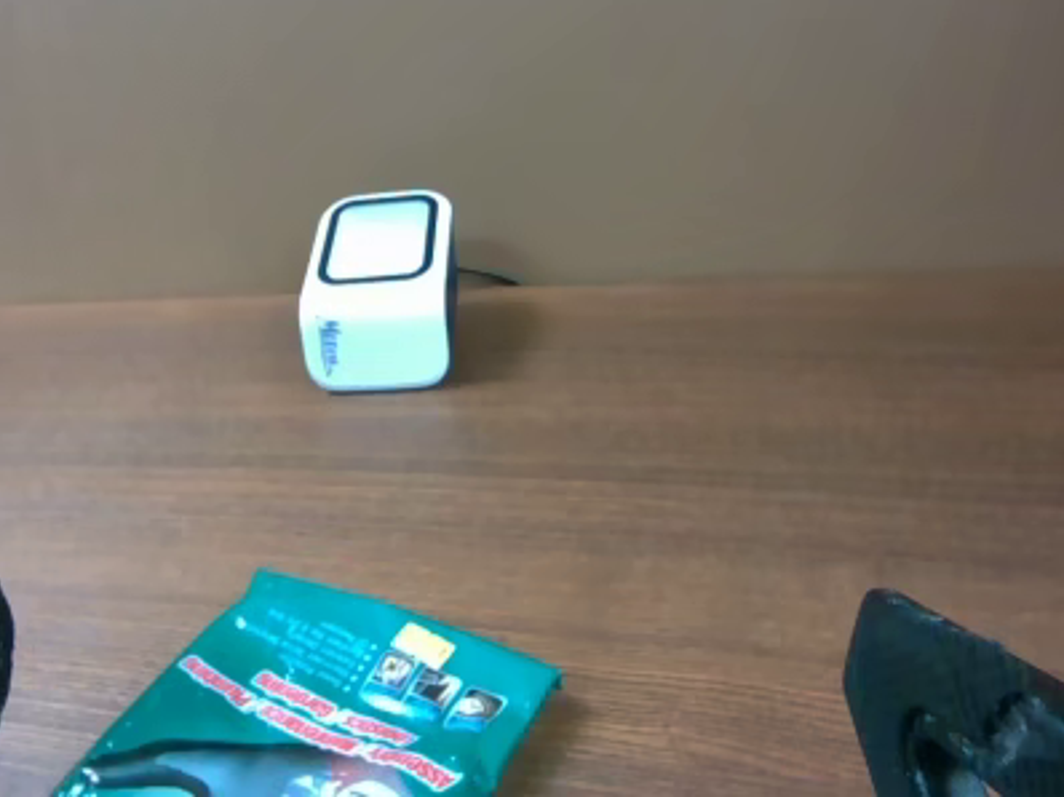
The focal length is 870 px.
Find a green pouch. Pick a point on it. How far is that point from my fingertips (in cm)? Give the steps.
Where the fingertips would meet: at (428, 631), depth ≈ 9.5 cm
Green pouch: at (327, 699), depth ≈ 30.1 cm
Ahead = object depth - fingertip depth = 30.1 - 9.5 = 20.6 cm
Right of the fingertips ≈ -3.6 cm
Down from the fingertips ≈ 10.0 cm
Straight-line distance = √(ahead² + right² + down²) = √(20.6² + (-3.6)² + 10.0²) = 23.2 cm
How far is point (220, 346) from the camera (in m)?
0.62
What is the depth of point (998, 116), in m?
0.53
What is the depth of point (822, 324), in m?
0.53
